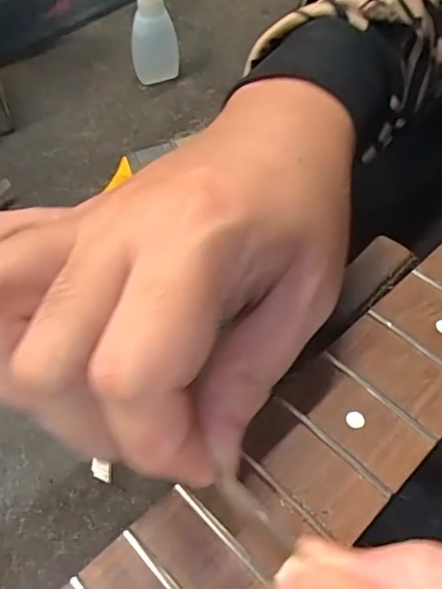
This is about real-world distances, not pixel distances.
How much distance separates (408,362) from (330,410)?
0.115ft

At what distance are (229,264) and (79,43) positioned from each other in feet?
1.272

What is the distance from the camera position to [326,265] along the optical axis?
0.561 ft

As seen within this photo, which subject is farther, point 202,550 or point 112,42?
point 112,42

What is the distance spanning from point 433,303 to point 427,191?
0.529 feet

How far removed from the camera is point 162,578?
5.87 inches

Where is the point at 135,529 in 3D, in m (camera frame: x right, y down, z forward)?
(-0.027, 0.074, 0.159)

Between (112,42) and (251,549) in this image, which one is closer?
(251,549)

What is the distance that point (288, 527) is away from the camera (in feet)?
0.519

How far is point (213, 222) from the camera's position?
0.467 ft

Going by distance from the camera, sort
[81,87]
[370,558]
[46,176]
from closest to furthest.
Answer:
[370,558]
[46,176]
[81,87]

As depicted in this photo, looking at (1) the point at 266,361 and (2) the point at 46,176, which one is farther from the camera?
(2) the point at 46,176

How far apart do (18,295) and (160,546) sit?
86mm

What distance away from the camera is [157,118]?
0.390m

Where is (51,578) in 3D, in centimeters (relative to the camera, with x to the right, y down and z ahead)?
(-7.1, 12.0, 21.1)

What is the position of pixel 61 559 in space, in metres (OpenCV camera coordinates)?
(-0.068, 0.114, 0.215)

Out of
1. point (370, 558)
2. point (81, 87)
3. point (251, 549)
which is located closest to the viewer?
point (370, 558)

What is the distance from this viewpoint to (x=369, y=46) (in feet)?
0.759

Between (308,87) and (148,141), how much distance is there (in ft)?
0.628

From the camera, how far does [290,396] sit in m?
0.185

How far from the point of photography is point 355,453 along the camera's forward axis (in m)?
0.173

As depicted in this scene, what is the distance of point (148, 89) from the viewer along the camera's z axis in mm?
415

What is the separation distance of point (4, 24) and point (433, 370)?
41.5 centimetres
